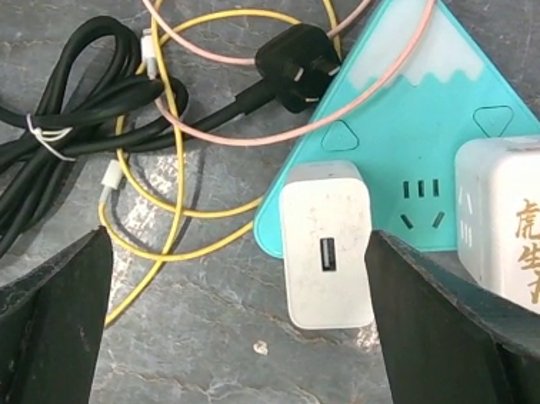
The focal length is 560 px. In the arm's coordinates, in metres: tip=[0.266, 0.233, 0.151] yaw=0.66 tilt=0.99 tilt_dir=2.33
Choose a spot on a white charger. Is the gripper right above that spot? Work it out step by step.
White charger: at (326, 213)
Going straight down, the gripper lands at: (277, 241)
Offset right in the picture ≈ 0.023 m
Offset up in the picture ≈ 0.010 m
Picture right, in the arm's axes = (cos(yaw), sin(yaw)) = (cos(0.66), sin(0.66)) = (0.790, 0.613)
Picture up, in the arm's axes = (-sin(yaw), cos(yaw)) = (-0.613, 0.790)
Move = offset right * picture right + offset up * picture up = 0.023 * (0.790, 0.613) + 0.010 * (-0.613, 0.790) = (0.012, 0.022) m
Goal = tip + move = (0.266, 0.233) + (0.012, 0.022) = (0.278, 0.255) m
Length of the move = sqrt(0.012^2 + 0.022^2) = 0.025 m
Lined up (within 0.02 m)? 0.025 >= 0.02, so no
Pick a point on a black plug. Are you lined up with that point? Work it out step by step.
Black plug: at (297, 63)
Going straight down, the gripper lands at: (277, 241)
Offset right in the picture ≈ 0.010 m
Offset up in the picture ≈ 0.082 m
Picture right, in the arm's axes = (cos(yaw), sin(yaw)) = (cos(0.66), sin(0.66)) = (0.790, 0.613)
Picture up, in the arm's axes = (-sin(yaw), cos(yaw)) = (-0.613, 0.790)
Move = offset right * picture right + offset up * picture up = 0.010 * (0.790, 0.613) + 0.082 * (-0.613, 0.790) = (-0.042, 0.071) m
Goal = tip + move = (0.266, 0.233) + (-0.042, 0.071) = (0.224, 0.304) m
Length of the move = sqrt((-0.042)^2 + 0.071^2) = 0.082 m
Lined up (within 0.02 m)? 0.082 >= 0.02, so no
